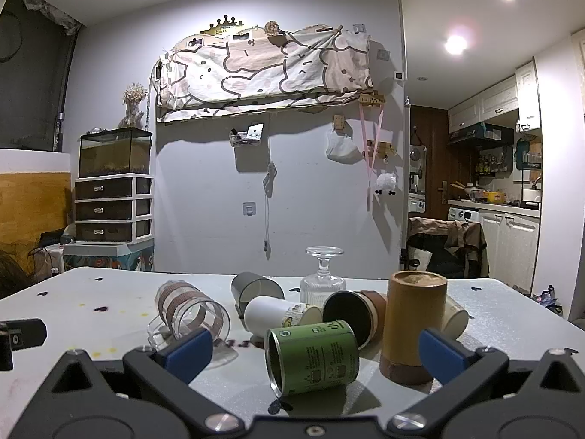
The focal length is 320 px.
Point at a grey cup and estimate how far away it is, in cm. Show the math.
Position in the image: (256, 291)
Opposite edges: (234, 299), (272, 280)
Size in the image = sqrt((272 - 234)^2 + (299 - 280)^2) = 42 px
Real size: about 6.8 cm
Depth = focal length * real size / size in the image = 320 * 6.8 / 42 = 51.8 cm
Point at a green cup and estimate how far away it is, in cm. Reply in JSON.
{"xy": [314, 355], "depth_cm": 29.3}
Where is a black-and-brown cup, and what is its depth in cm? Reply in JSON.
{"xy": [355, 310], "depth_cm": 40.7}
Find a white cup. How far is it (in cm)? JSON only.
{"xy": [280, 314], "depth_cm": 40.1}
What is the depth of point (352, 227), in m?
1.327
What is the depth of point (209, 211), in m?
1.318
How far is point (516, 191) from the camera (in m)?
2.507
